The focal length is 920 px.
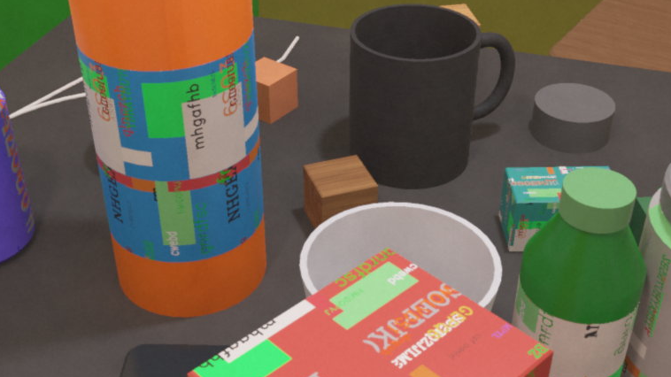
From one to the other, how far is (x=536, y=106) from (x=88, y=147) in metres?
0.320

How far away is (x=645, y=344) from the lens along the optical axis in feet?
1.408

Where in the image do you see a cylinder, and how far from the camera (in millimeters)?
(572, 118), 643 millimeters

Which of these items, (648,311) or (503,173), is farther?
(503,173)

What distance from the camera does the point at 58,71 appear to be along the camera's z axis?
29.64 inches

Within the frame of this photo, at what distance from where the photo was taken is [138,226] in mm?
484

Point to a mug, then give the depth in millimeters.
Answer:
(418, 96), 577 millimeters

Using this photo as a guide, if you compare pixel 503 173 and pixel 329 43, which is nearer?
pixel 503 173

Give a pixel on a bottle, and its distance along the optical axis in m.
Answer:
[582, 293], 0.392 m

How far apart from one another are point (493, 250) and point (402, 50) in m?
0.267

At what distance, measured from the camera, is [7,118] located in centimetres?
52.4

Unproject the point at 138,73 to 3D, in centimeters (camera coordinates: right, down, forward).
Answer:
(-9.1, -5.4, 42.7)

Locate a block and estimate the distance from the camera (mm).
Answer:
[336, 188], 556 mm

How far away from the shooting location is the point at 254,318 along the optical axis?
51.6 cm

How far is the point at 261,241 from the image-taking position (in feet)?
1.738

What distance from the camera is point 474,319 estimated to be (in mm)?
280

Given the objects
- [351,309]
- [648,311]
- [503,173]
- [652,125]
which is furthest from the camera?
[652,125]

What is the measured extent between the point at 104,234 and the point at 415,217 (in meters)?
0.229

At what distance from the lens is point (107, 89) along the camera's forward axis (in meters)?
0.440

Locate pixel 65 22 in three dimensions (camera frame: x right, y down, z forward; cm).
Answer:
(-24.3, -14.9, 82.8)

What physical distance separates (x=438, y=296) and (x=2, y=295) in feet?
1.089
